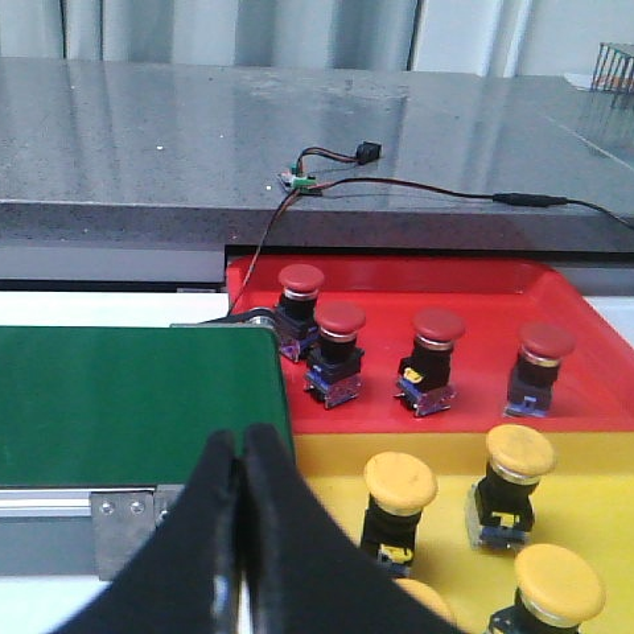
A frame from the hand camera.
Switching this landscape shot to portrait by rotating it 90 degrees to the right, is the yellow button at (402,482) below or above the red button at (546,340)?
Above

Cropping steadily from the left border, which object starts losing pixels first: the yellow button at (402,482) or the red button at (546,340)?
The yellow button

Should a rope on the red tray at (606,390) be pulled leftwards to centre it in the frame?
Yes

When a scanner sweeps this picture from top to bottom, does it reach the yellow button at (402,482) later than the red button at (546,340)?
Yes

In a left-to-right mirrored copy of this picture, which half holds the part of the yellow tray at (598,505): left or right?
Left

